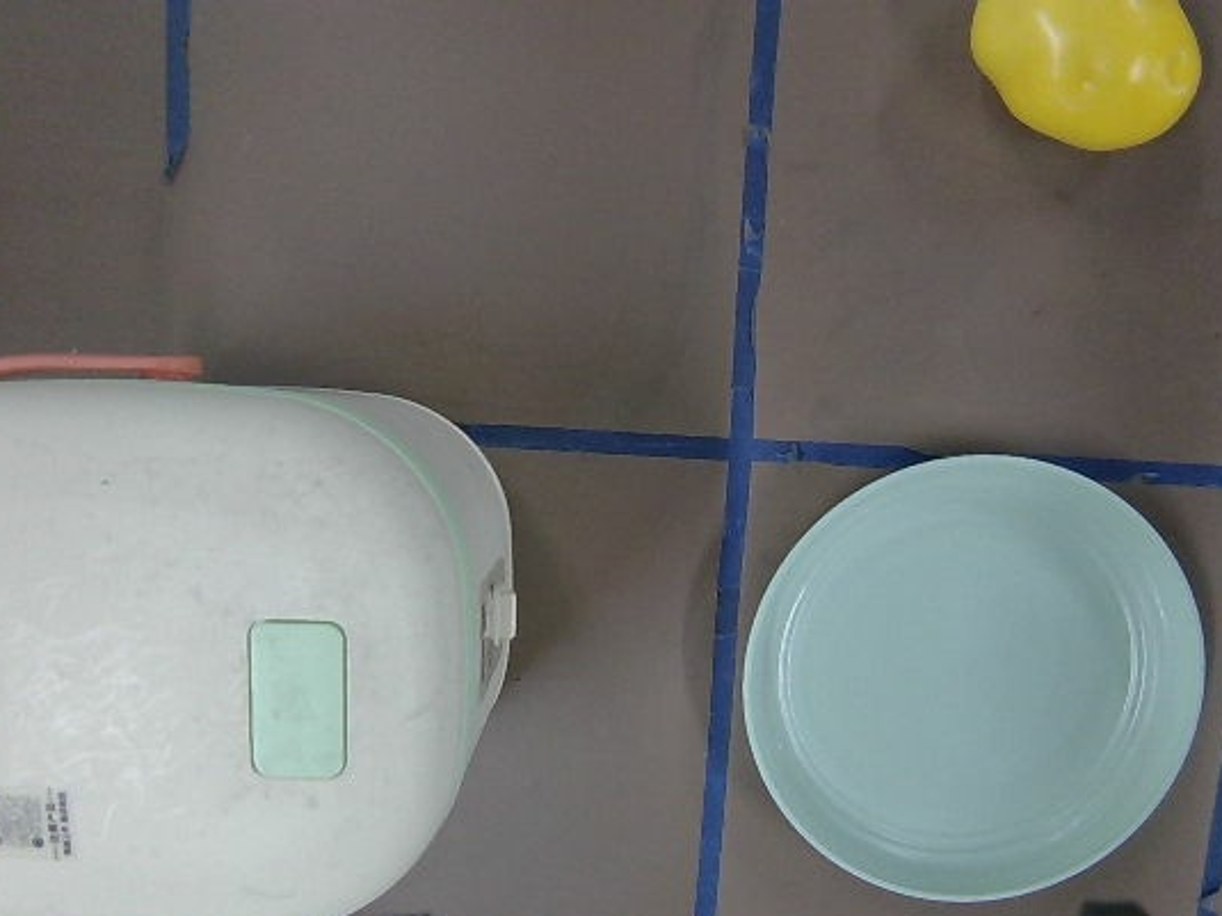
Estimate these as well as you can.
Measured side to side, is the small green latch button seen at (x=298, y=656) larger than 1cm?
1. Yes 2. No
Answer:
1
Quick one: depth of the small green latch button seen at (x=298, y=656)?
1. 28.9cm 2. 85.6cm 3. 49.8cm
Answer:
1
